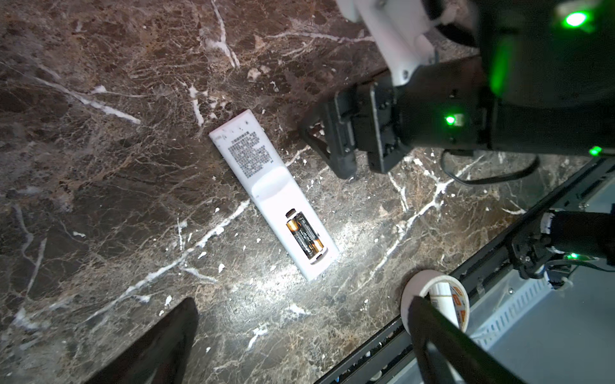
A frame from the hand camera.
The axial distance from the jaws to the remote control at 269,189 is 13.9 cm.
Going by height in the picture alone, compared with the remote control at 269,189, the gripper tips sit lower.
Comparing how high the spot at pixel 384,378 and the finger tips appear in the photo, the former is lower.
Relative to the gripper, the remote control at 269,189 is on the left.
